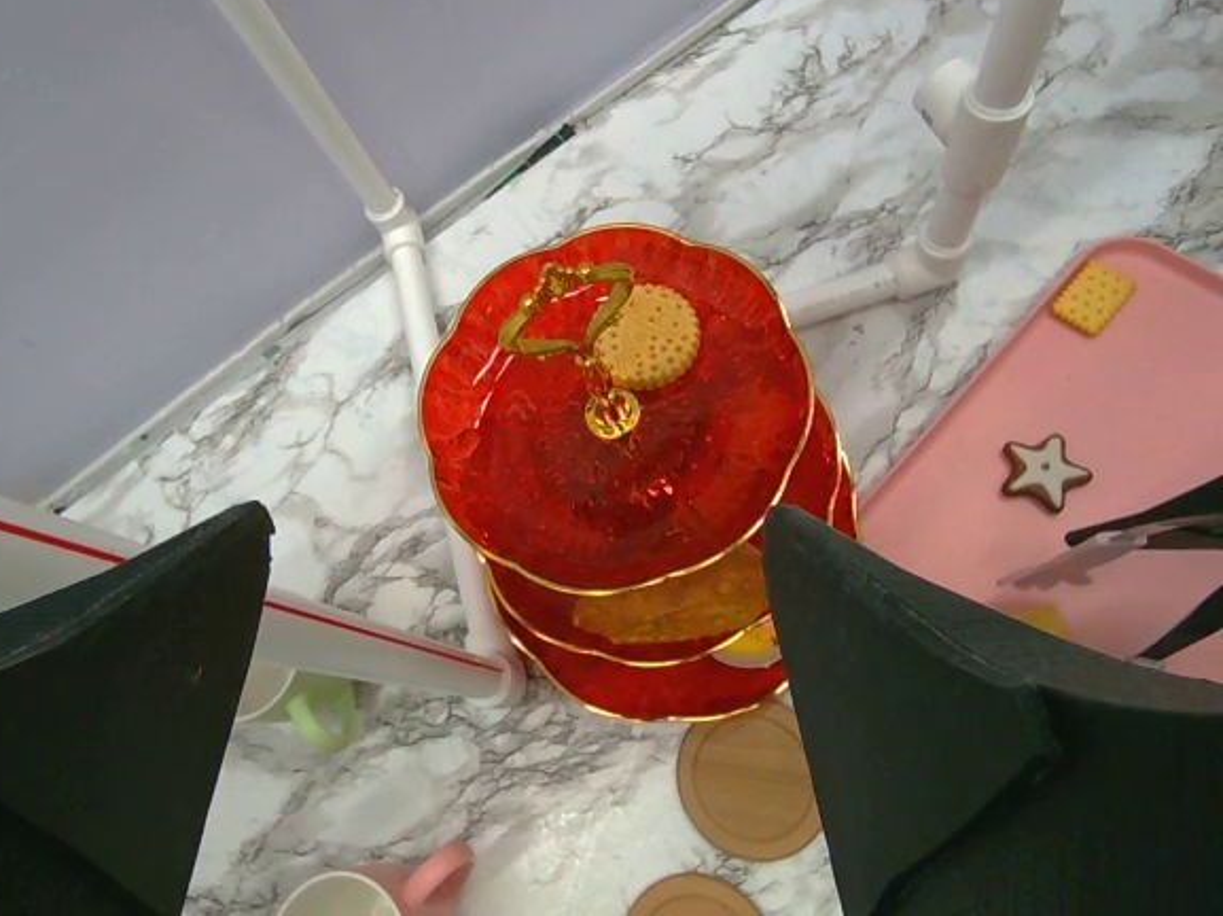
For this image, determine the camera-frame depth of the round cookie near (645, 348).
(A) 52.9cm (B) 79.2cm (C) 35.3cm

C

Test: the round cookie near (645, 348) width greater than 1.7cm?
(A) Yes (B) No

A

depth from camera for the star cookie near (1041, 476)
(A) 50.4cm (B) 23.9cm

A

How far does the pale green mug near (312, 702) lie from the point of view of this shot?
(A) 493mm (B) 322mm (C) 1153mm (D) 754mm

A

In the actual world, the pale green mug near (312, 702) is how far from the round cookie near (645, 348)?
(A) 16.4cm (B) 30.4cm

B

